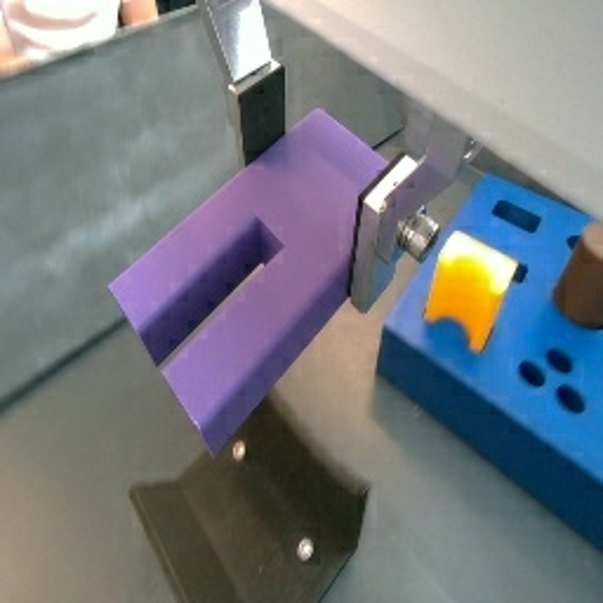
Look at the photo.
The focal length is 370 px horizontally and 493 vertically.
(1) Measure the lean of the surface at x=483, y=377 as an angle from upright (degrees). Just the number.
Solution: 89
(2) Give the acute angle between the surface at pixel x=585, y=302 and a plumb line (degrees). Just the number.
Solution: 2
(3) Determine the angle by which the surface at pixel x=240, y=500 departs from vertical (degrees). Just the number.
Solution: 89
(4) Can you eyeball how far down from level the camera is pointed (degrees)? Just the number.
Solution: 46
